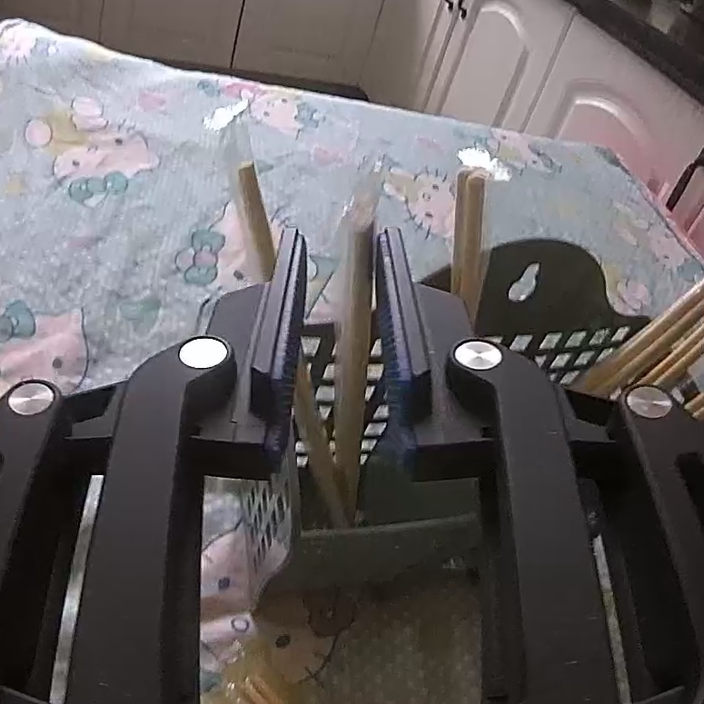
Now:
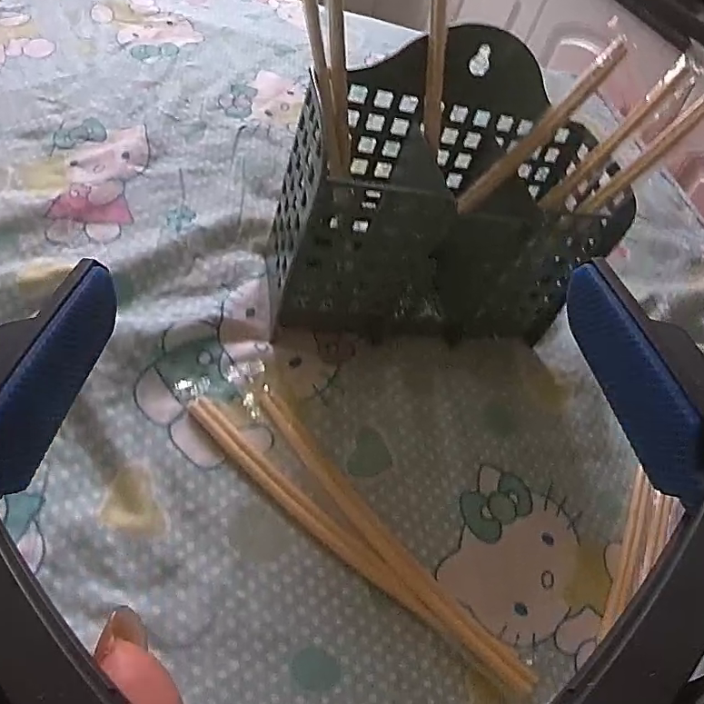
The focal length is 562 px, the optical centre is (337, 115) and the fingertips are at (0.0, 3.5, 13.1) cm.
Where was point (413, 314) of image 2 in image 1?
[429, 568]
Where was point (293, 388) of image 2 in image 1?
[282, 672]
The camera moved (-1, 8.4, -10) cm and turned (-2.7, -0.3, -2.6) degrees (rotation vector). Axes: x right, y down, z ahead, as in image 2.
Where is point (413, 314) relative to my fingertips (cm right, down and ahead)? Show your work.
Same point in image 1: (429, 568)
Lens distortion: too large to triangulate
Estimated depth ≈ 29.1 cm
Right of the camera ≈ 4.2 cm
Down from the camera ≈ 10.9 cm
From the fingertips = (right, down, depth) − fingertips = (4.2, 10.9, 29.1) − (0.0, 3.5, 13.1) = (4.2, 7.4, 16.0) cm
Would closing now pinch that exact spot? no
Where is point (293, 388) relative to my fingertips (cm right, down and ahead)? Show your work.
Same point in image 1: (282, 672)
Lens distortion: too large to triangulate
Estimated depth ≈ 25.1 cm
Right of the camera ≈ -2.1 cm
Down from the camera ≈ 13.3 cm
From the fingertips = (right, down, depth) − fingertips = (-2.1, 13.3, 25.1) − (0.0, 3.5, 13.1) = (-2.1, 9.8, 12.0) cm
Would closing now pinch that exact spot? no
